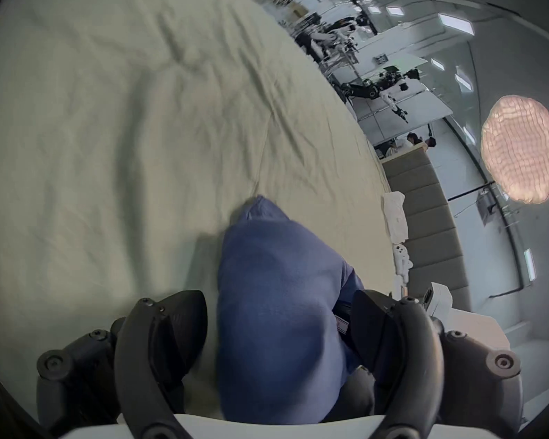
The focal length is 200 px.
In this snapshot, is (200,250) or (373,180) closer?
(200,250)

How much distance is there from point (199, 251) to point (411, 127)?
129.35 inches

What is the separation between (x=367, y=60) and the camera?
3.88 meters

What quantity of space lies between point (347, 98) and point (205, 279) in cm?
302.1

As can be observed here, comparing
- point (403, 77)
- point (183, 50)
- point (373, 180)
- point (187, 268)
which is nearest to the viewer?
point (187, 268)

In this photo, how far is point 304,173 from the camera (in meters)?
0.28

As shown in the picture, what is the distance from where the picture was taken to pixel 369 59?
3.84 metres

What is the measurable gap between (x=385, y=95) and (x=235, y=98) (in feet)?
9.27

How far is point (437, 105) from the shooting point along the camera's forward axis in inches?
78.79

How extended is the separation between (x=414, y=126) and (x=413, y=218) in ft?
7.33

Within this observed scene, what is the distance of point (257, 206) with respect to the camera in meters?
0.17

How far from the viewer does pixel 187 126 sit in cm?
14.2

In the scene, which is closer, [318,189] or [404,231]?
[318,189]

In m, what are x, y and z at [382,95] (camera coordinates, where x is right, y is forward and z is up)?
(1.460, 2.038, 1.664)

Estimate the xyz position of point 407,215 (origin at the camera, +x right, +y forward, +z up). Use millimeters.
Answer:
(802, 1017, 12)

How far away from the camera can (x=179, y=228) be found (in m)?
0.12

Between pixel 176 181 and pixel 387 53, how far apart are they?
6597 millimetres

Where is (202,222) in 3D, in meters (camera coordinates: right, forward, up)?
(-0.051, 0.134, -0.003)

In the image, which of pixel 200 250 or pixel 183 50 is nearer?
pixel 200 250

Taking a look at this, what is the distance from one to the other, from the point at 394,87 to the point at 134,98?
9.682 ft

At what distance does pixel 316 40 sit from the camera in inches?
106.09

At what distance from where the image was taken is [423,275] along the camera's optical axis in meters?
0.83

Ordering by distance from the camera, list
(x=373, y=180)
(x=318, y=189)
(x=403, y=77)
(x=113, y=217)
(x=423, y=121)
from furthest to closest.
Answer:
(x=423, y=121), (x=403, y=77), (x=373, y=180), (x=318, y=189), (x=113, y=217)
